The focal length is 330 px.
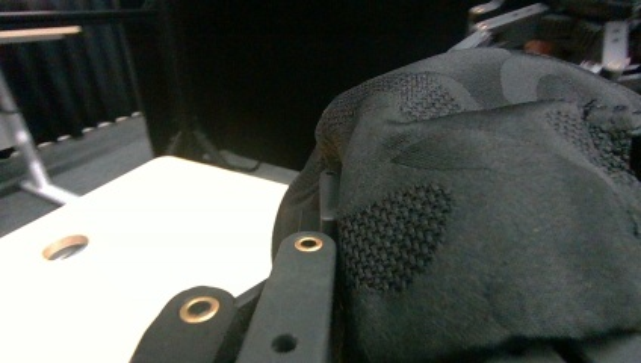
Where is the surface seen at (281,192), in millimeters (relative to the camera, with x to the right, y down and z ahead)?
(-63, 17, 531)

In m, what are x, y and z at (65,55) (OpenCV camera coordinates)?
(-1.478, -0.735, 1.886)

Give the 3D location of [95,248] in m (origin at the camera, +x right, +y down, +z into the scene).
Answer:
(-0.277, 0.082, 0.402)

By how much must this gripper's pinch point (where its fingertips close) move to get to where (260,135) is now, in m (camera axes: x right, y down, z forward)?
(-0.247, -0.192, 1.188)

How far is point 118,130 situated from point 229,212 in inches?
85.32

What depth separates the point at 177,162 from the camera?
60.3 centimetres

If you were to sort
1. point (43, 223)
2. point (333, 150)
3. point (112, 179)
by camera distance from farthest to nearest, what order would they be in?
point (112, 179) > point (43, 223) > point (333, 150)

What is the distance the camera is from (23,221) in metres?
1.37

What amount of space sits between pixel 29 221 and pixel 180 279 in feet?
4.80

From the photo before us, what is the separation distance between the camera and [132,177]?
1.803ft

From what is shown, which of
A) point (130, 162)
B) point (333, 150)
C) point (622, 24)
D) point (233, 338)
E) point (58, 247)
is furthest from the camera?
point (130, 162)

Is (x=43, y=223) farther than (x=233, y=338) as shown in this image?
Yes

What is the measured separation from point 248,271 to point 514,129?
357mm

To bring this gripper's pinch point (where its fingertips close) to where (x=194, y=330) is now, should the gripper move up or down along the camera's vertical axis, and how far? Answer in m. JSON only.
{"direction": "down", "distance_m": 0.019}

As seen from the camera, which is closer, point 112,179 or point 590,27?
point 590,27

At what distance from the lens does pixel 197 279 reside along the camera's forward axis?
1.210 feet

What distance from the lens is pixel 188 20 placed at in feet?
3.87

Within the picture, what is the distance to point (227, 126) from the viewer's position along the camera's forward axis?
1.36m

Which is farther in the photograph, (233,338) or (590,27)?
(590,27)

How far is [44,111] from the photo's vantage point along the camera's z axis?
6.125 feet

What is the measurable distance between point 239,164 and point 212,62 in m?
0.50

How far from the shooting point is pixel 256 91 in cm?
121.0

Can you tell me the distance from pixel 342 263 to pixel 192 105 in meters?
1.42

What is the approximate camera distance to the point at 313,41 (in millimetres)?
1013

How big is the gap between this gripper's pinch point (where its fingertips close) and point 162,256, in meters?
0.36

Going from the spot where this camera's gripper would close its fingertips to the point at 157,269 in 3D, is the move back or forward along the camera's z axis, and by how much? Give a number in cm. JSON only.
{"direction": "forward", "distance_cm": 26.4}

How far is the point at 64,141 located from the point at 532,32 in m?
2.52
